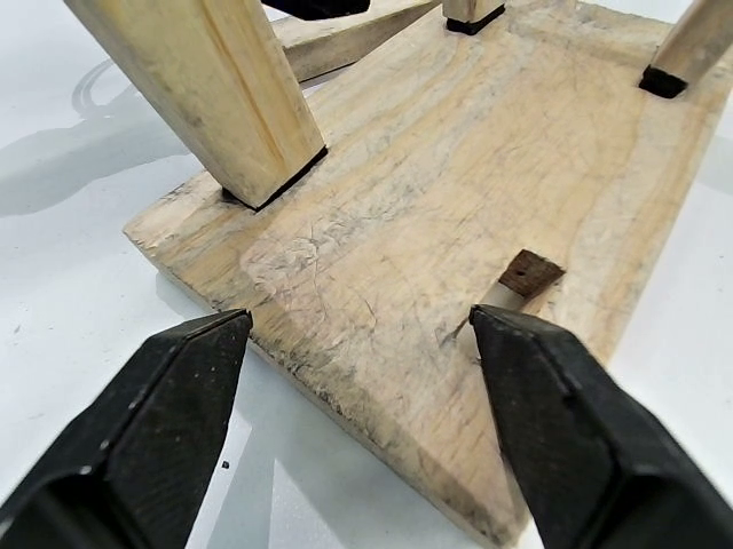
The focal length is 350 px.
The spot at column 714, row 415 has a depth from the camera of 10.4 centimetres.
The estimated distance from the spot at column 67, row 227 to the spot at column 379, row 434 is 17.7 centimetres.
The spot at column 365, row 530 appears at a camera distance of 9.6 centimetres.
